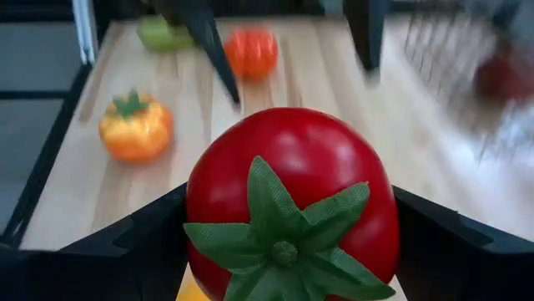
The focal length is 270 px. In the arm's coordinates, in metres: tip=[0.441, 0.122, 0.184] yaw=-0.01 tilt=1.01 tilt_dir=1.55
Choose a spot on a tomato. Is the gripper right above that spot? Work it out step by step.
Tomato: pixel (291, 201)
Where the gripper would land: (292, 195)
Offset right in the image ≈ -0.005 m
Offset up in the image ≈ -0.022 m
Image right, in the arm's axes = (cos(yaw), sin(yaw)) = (cos(-0.01), sin(-0.01)) = (1.000, -0.010)
Image up, in the arm's axes = (-sin(yaw), cos(yaw)) = (0.010, 1.000)
Move = offset right * image right + offset up * image up = -0.005 * (1.000, -0.010) + (-0.022) * (0.010, 1.000) = (-0.005, -0.022) m
Goal = tip + move = (0.441, 0.122) + (-0.005, -0.022) = (0.436, 0.100) m
Distance to move = sqrt((-0.005)^2 + (-0.022)^2) = 0.023 m
Lined up (within 0.02 m)? 0.023 >= 0.02, so no
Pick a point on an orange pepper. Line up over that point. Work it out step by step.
Orange pepper: pixel (136, 127)
Where the gripper would land: (292, 195)
Offset right in the image ≈ -0.147 m
Offset up in the image ≈ 0.141 m
Image right, in the arm's axes = (cos(yaw), sin(yaw)) = (cos(-0.01), sin(-0.01)) = (1.000, -0.010)
Image up, in the arm's axes = (-sin(yaw), cos(yaw)) = (0.010, 1.000)
Move = offset right * image right + offset up * image up = -0.147 * (1.000, -0.010) + 0.141 * (0.010, 1.000) = (-0.146, 0.142) m
Goal = tip + move = (0.441, 0.122) + (-0.146, 0.142) = (0.295, 0.264) m
Distance to move = sqrt((-0.146)^2 + 0.142^2) = 0.204 m
Lined up to begin with (within 0.02 m)? 0.204 >= 0.02, so no
